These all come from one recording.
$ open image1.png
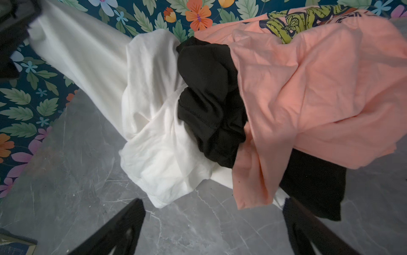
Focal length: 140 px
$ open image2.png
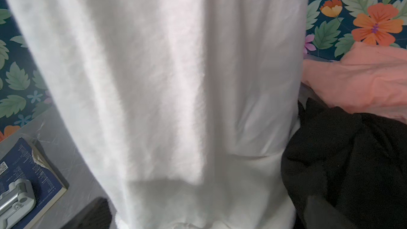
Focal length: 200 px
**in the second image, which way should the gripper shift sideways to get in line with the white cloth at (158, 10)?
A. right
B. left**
B. left

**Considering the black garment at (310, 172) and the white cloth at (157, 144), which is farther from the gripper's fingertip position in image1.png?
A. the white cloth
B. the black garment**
B. the black garment

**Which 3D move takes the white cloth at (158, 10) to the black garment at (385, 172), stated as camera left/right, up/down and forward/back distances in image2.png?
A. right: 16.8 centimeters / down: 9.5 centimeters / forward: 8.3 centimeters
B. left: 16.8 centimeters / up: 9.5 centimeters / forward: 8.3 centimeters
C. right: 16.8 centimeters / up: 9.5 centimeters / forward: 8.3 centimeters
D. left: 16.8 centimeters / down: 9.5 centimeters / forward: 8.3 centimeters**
A. right: 16.8 centimeters / down: 9.5 centimeters / forward: 8.3 centimeters

